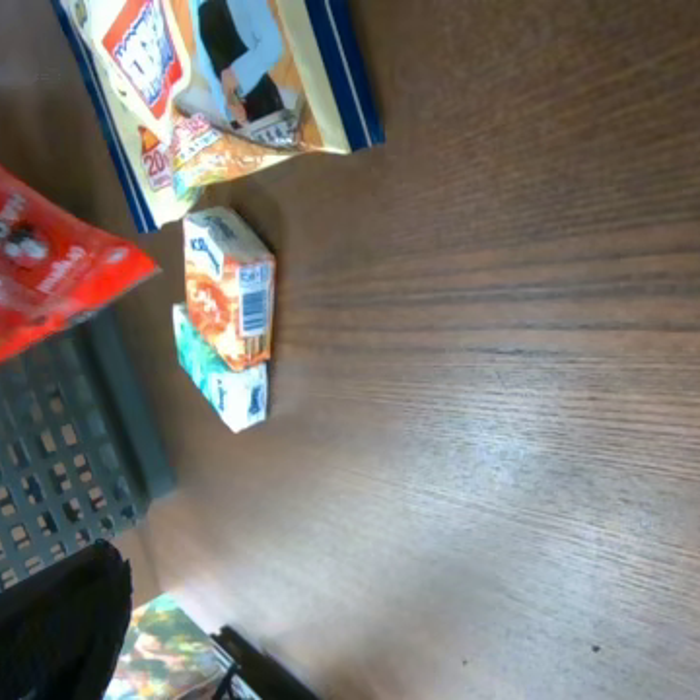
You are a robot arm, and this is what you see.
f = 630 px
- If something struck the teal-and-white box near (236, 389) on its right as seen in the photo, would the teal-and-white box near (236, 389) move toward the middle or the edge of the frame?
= the edge
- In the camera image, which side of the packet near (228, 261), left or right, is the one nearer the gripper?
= right
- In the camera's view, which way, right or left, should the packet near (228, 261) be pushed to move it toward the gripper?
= right
